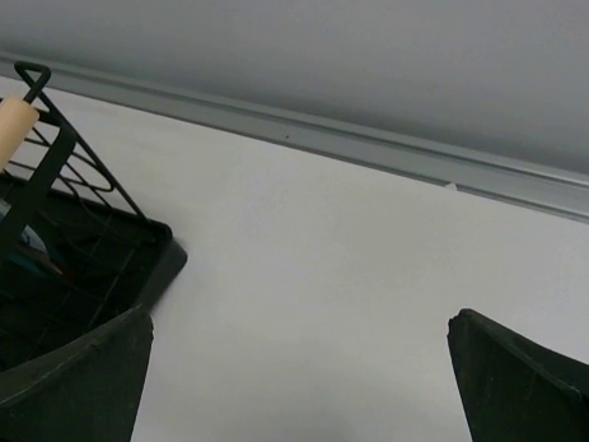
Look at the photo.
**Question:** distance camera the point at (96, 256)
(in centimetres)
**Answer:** Approx. 45.3 centimetres

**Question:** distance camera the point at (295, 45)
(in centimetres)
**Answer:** Approx. 49.1 centimetres

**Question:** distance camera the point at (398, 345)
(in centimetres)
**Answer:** Approx. 37.8 centimetres

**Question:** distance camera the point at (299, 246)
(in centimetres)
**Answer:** Approx. 44.6 centimetres

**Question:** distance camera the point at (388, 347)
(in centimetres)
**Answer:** Approx. 37.9 centimetres

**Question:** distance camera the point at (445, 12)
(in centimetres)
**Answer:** Approx. 38.6 centimetres

